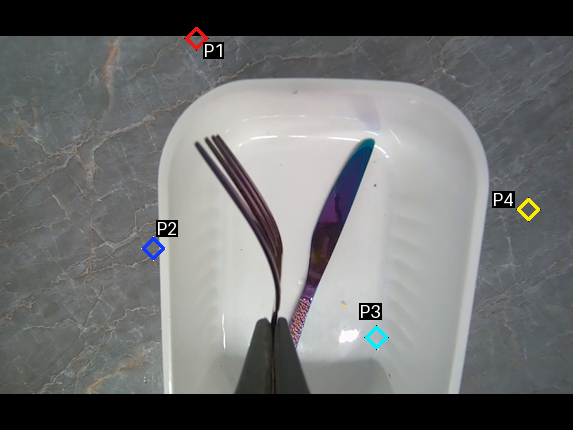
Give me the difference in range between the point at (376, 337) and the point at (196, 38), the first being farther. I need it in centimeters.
approximately 3.7 cm
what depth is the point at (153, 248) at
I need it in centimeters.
approximately 19.0 cm
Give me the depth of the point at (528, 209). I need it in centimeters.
approximately 18.7 cm
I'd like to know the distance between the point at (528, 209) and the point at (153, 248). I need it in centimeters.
approximately 29.7 cm
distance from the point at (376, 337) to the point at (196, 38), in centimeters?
approximately 26.1 cm
